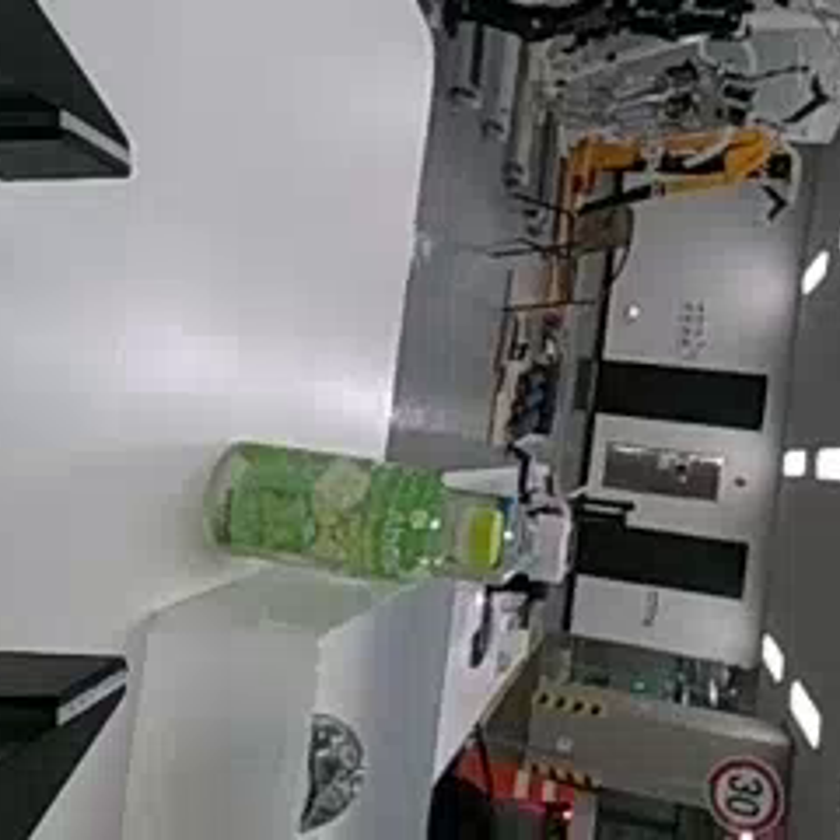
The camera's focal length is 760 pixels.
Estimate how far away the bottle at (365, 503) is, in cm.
39.6
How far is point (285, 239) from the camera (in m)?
0.455
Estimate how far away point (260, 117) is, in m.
0.414
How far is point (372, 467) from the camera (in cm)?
40.5
